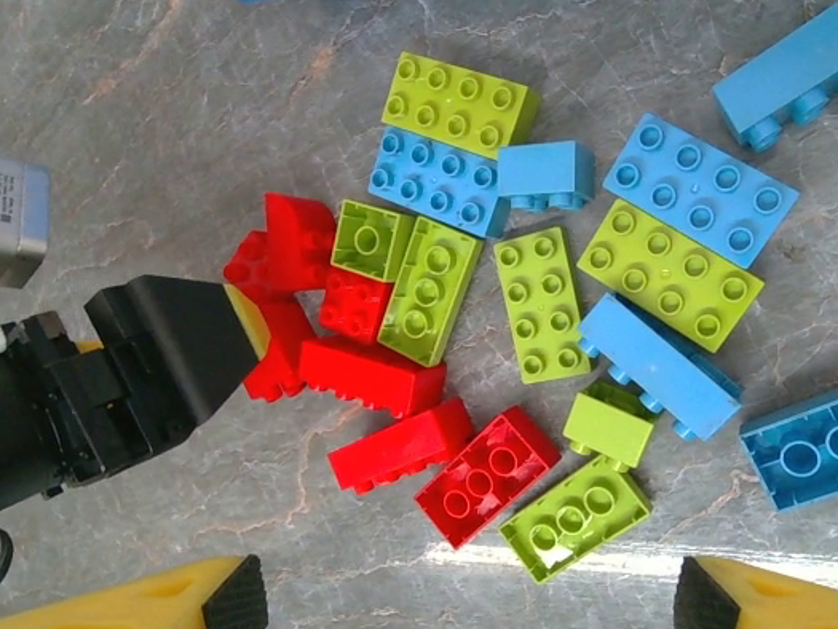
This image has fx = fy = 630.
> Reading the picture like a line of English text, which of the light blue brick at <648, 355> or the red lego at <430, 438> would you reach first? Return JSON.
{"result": "the red lego"}
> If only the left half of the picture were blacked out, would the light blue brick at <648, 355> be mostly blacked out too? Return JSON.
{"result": "no"}
